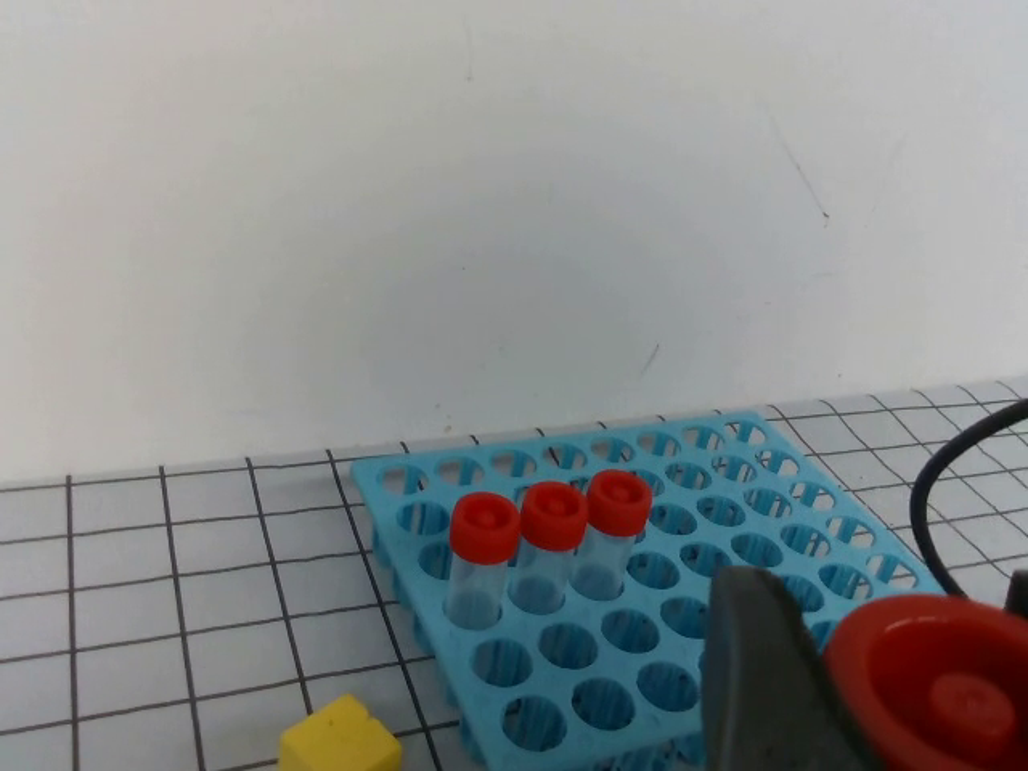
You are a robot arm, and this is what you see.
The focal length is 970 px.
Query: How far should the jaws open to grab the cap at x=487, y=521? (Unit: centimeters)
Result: 3.0 cm
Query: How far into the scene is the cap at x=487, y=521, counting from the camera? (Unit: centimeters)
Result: 43.2 cm
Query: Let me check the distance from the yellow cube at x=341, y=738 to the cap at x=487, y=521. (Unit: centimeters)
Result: 10.8 cm
